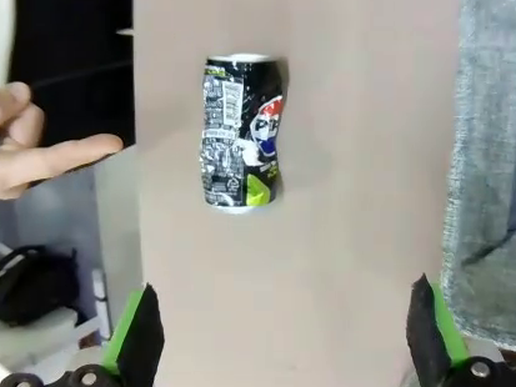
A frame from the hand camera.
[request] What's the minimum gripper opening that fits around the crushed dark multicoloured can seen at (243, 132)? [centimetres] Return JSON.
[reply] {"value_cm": 5.5}
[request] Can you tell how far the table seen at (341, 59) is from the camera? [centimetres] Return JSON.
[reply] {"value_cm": 30.0}
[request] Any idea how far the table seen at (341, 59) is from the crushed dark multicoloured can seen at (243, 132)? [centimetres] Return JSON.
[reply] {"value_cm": 8.5}
